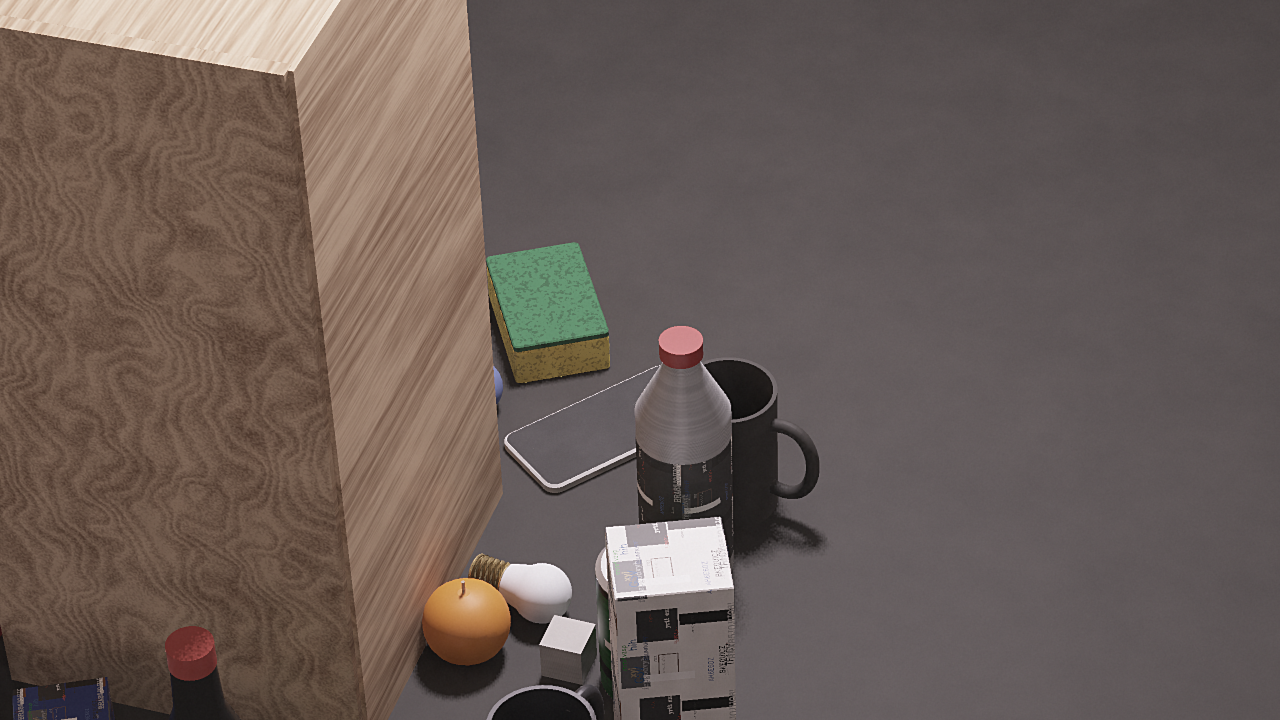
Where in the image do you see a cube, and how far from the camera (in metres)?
(568, 649), 2.420 metres

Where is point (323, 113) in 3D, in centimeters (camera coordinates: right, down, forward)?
(-18.7, -14.5, 208.4)

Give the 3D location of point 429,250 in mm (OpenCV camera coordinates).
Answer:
(-138, -72, 2321)

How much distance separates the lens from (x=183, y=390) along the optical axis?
2215 millimetres

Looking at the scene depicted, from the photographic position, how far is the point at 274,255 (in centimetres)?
211.5

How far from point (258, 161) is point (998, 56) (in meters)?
1.061

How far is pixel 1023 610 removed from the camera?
8.132 feet

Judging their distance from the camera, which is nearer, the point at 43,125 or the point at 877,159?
the point at 43,125

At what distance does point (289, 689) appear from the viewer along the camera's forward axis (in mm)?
2369

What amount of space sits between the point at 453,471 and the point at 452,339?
0.107 meters

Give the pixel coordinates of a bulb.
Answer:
(526, 586)

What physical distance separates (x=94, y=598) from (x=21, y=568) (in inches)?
2.11

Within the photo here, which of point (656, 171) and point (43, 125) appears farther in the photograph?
point (656, 171)

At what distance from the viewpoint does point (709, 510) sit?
2454 mm

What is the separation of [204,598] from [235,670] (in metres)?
0.065

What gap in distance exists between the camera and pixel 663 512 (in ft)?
8.050

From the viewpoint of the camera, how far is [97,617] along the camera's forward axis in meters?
2.384

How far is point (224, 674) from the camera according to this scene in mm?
2381

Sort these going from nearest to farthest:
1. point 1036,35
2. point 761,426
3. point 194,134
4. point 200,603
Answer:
point 194,134
point 200,603
point 761,426
point 1036,35
